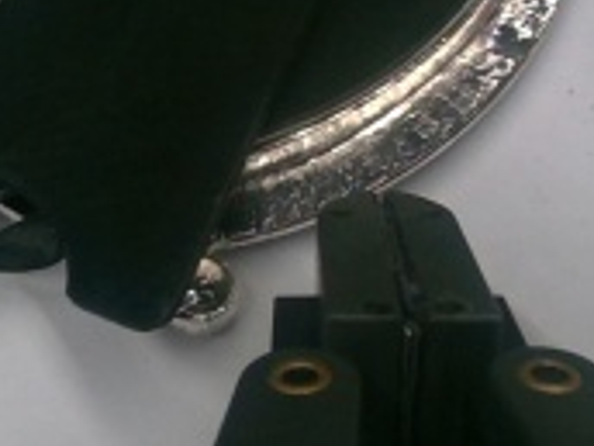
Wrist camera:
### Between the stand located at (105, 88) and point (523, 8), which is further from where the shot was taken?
Point (523, 8).

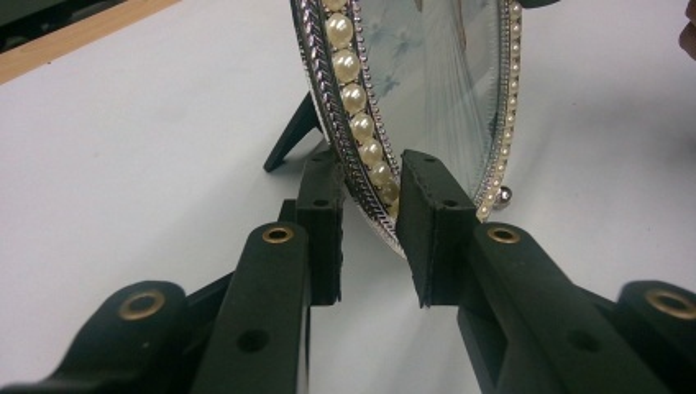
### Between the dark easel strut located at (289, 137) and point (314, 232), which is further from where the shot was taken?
The dark easel strut located at (289, 137).

